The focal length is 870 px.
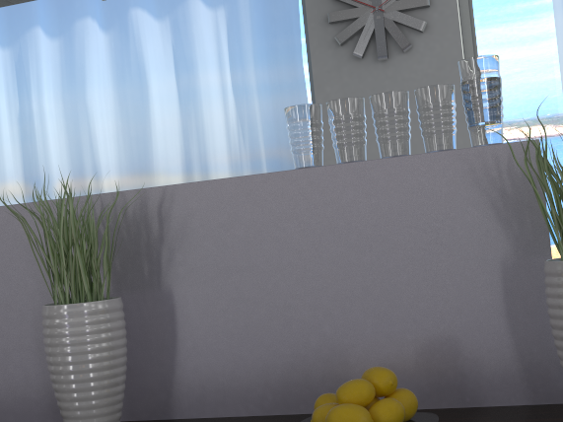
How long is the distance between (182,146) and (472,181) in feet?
11.0

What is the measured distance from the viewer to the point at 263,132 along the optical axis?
15.5 feet

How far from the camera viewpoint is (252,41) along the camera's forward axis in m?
4.73

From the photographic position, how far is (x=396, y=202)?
156 centimetres

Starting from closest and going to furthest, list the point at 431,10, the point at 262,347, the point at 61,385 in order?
the point at 61,385
the point at 262,347
the point at 431,10

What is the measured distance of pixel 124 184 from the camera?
4822mm

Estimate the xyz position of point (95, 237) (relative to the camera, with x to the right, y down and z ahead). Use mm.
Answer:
(-339, 48, 1575)

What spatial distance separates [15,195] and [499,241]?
3992 millimetres

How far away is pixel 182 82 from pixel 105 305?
3.36 m

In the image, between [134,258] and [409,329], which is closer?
[409,329]

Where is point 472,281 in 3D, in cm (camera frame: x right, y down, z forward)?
(33, 12, 153)

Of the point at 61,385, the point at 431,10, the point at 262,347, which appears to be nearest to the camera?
the point at 61,385

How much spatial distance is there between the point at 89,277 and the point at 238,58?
128 inches

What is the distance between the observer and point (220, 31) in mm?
4706

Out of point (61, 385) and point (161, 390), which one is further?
point (161, 390)

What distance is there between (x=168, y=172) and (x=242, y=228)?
10.6 ft

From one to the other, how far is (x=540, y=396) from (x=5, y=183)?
13.6 feet

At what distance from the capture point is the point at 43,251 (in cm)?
153

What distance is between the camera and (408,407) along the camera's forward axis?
1367mm

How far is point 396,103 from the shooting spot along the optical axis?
62.3 inches

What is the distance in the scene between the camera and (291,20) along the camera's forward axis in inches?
182

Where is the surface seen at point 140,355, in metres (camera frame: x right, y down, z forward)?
(-0.27, 0.28, 1.67)

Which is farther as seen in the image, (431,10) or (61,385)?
(431,10)
